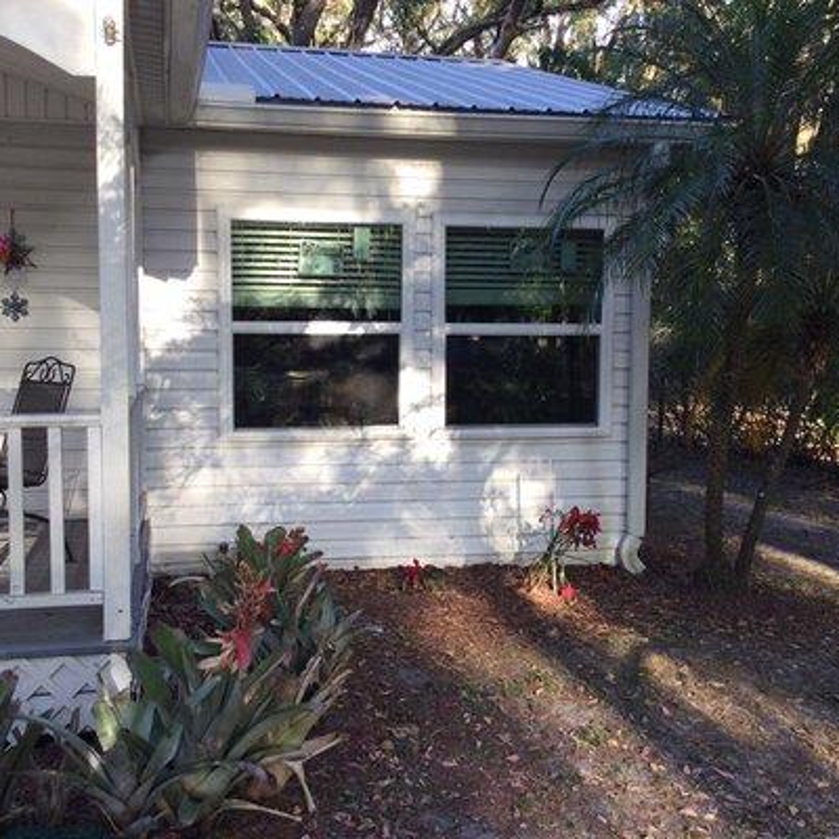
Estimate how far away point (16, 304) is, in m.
5.609
